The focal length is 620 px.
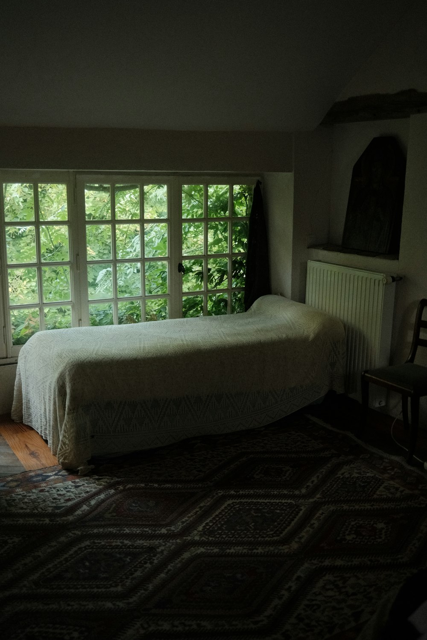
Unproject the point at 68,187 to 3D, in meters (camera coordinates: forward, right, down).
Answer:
(4.52, -1.06, -0.96)

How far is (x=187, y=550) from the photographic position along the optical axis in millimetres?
2910

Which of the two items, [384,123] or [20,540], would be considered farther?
[384,123]

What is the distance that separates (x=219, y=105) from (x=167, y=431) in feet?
7.43

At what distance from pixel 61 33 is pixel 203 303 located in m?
2.48

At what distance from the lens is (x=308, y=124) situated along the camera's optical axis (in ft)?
15.9

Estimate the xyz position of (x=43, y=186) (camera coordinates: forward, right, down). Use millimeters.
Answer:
(4449, -1217, -957)

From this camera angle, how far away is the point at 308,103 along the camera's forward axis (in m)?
4.60

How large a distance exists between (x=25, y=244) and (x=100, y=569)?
99.5 inches

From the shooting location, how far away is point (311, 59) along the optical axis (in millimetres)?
4145

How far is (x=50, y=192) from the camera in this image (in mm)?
4477

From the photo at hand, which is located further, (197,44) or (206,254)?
(206,254)

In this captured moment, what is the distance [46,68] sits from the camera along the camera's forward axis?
11.7 feet

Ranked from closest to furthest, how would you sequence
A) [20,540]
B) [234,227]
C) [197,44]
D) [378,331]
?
1. [20,540]
2. [197,44]
3. [378,331]
4. [234,227]

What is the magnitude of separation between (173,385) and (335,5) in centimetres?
250

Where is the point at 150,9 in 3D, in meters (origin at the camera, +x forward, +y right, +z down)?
(3.32, -0.34, -1.66)

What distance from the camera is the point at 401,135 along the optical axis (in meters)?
4.51

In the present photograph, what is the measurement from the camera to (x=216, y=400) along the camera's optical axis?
410 centimetres

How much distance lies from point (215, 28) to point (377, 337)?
2.30 m

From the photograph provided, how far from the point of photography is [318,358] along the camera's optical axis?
4488mm

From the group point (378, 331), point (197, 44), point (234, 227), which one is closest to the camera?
point (197, 44)

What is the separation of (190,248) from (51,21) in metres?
2.20
